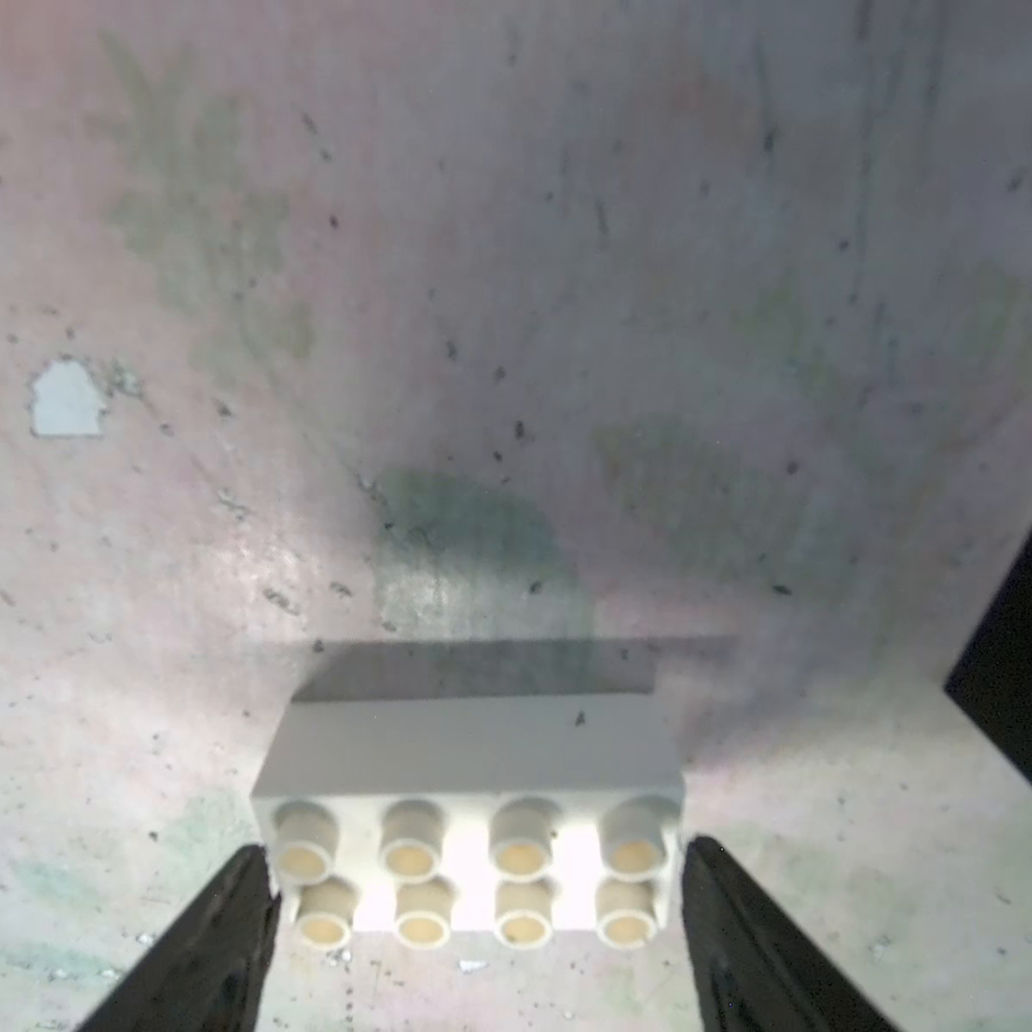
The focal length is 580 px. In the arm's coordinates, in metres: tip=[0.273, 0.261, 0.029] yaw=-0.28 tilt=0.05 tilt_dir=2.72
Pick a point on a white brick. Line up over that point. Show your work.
White brick: at (469, 758)
Going straight down, the gripper lands at: (467, 863)
Gap right in the picture ≈ 0.000 m
Gap up in the picture ≈ 0.019 m
Picture right, in the arm's axes = (cos(yaw), sin(yaw)) = (cos(-0.28), sin(-0.28)) = (0.961, -0.276)
Picture up, in the arm's axes = (-sin(yaw), cos(yaw)) = (0.276, 0.961)
Move = gap right × picture right + gap up × picture up = 0.000 × (0.961, -0.276) + 0.019 × (0.276, 0.961) = (0.005, 0.018) m
New position = tip + move = (0.273, 0.261) + (0.005, 0.018) = (0.278, 0.279) m
Length of the move = √(0.005² + 0.018²) = 0.019 m
Lined up already (within 0.02 m)? 0.019 < 0.02, so yes
